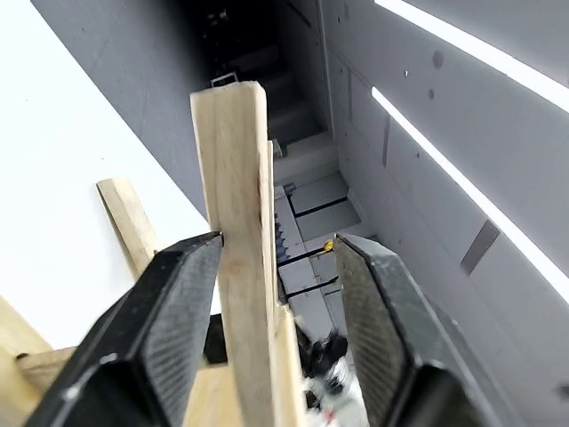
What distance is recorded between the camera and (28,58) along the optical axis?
25.5cm

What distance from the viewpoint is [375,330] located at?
63 mm

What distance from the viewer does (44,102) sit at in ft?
0.858

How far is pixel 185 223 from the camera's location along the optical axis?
1.591ft

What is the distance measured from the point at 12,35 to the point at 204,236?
1.078ft

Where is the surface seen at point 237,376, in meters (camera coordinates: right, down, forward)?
(-0.021, 0.067, 0.122)

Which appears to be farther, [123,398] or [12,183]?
[12,183]

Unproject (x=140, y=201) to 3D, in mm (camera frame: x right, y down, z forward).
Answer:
(-188, -34, 349)

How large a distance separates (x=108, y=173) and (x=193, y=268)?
32.1cm

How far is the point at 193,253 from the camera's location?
0.246ft

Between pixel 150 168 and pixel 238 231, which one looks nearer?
pixel 238 231

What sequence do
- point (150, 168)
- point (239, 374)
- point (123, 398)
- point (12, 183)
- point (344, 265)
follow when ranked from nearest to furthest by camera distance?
1. point (123, 398)
2. point (344, 265)
3. point (239, 374)
4. point (12, 183)
5. point (150, 168)

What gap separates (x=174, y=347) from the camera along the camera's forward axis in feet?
0.208

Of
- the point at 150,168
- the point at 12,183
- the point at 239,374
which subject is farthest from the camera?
the point at 150,168

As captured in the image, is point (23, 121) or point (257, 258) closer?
point (257, 258)

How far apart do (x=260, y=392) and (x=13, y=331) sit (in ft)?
0.571

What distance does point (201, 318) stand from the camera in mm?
81

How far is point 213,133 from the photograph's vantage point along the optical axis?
0.309 ft

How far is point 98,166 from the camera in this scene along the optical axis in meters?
0.311

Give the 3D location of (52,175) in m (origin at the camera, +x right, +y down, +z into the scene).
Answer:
(-0.213, -0.048, 0.245)

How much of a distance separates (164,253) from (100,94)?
1.308 feet

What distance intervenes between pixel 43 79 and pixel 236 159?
0.311 metres

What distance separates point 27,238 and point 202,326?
0.211 metres
